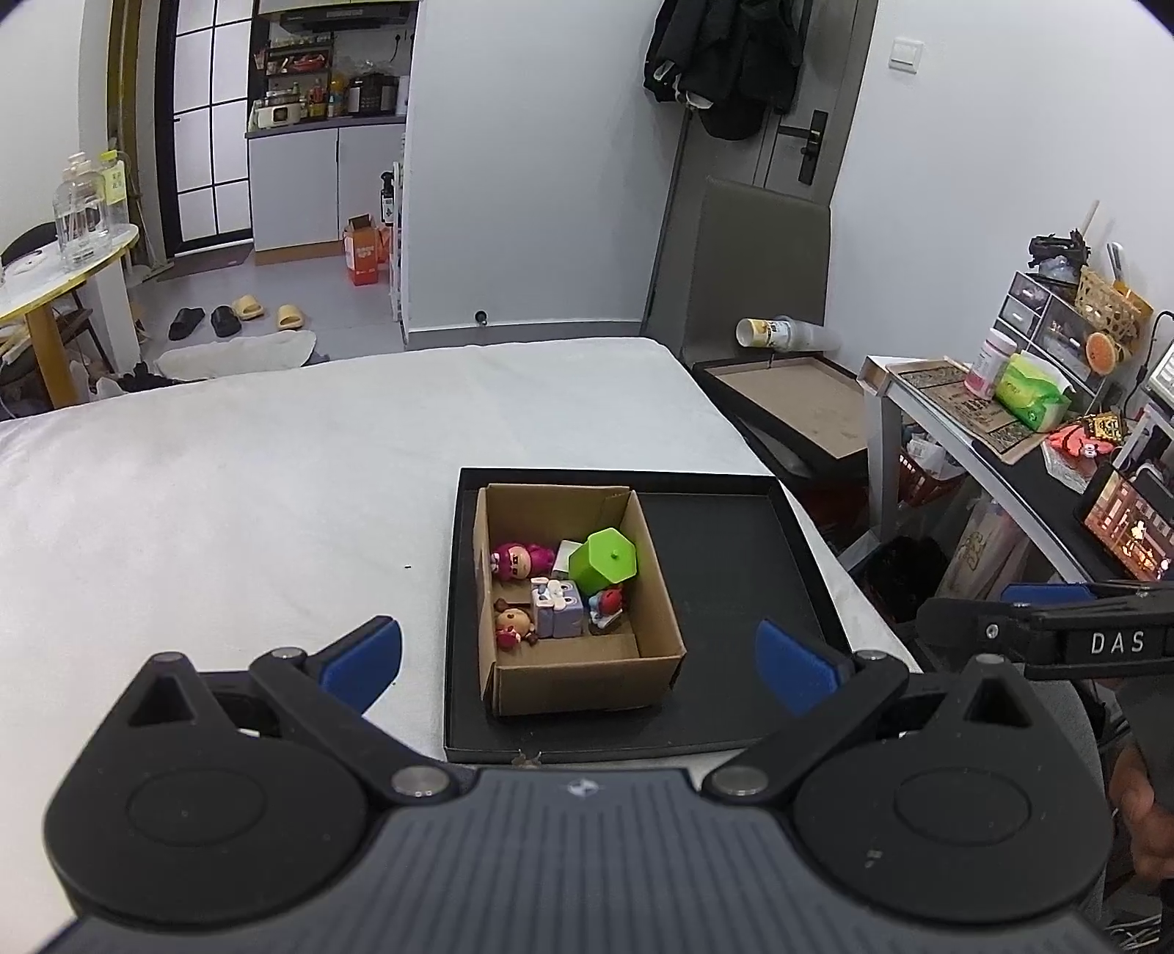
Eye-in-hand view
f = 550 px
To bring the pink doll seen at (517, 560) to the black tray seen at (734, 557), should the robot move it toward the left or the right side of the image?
right

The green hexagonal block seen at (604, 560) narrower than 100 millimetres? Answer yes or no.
yes

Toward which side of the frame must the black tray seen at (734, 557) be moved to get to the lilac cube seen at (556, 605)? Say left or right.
left

